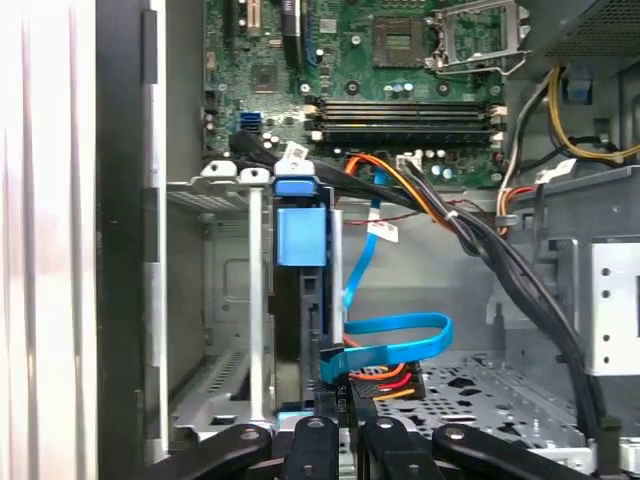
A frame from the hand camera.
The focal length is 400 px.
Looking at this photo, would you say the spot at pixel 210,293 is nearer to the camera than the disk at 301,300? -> nope
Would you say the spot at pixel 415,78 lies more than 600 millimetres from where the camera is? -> nope
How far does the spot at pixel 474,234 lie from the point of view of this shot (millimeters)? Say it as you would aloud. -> two hundred sixty-six millimetres
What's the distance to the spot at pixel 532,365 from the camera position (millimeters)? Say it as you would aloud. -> two hundred ninety-one millimetres
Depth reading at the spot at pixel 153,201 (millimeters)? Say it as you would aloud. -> one hundred sixty-seven millimetres
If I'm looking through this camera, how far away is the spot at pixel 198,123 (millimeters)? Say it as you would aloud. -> three hundred millimetres
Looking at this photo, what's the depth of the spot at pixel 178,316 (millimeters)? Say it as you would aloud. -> two hundred fifty-six millimetres
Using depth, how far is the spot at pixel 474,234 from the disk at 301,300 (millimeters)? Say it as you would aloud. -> one hundred forty-three millimetres
